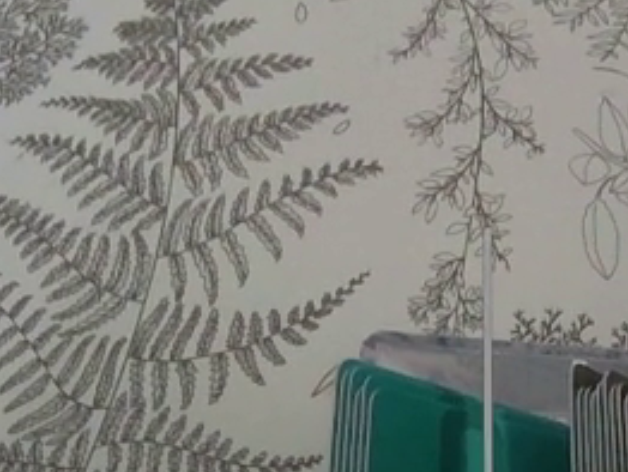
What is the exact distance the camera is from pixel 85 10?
0.267 m

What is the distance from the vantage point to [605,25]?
243mm

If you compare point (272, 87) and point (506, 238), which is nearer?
point (506, 238)

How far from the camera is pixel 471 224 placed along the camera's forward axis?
8.76 inches

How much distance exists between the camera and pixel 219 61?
0.254 meters

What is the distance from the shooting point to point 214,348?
218 millimetres

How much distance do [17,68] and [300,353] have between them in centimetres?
11.2

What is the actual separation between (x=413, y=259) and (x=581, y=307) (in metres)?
0.040

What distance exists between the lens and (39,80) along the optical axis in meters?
0.258

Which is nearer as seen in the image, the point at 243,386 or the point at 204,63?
the point at 243,386

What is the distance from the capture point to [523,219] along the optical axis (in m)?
0.221

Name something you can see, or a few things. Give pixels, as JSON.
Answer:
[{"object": "thin card", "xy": [487, 396]}]

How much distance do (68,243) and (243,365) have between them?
0.177ft

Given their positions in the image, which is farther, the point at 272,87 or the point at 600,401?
the point at 272,87

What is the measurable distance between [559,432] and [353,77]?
0.128 m

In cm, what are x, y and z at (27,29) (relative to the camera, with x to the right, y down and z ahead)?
(-7.6, -5.6, 26.6)

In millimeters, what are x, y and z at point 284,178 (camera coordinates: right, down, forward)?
(-7, -14, 235)

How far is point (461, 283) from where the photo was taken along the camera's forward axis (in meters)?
0.216
